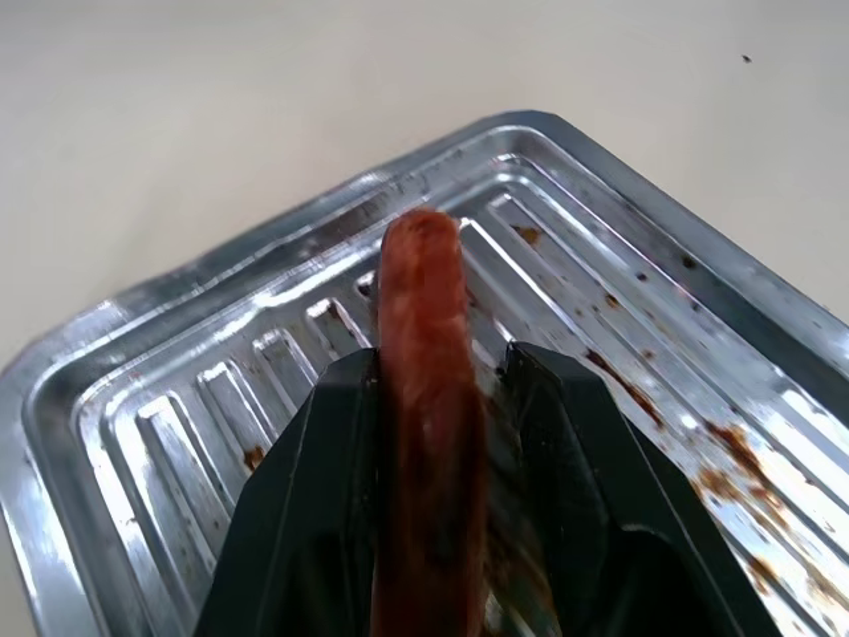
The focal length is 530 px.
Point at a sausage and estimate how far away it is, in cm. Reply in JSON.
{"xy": [422, 305], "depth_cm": 9.0}
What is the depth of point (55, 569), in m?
0.086
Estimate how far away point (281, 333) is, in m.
0.115
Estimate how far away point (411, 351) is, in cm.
8.5
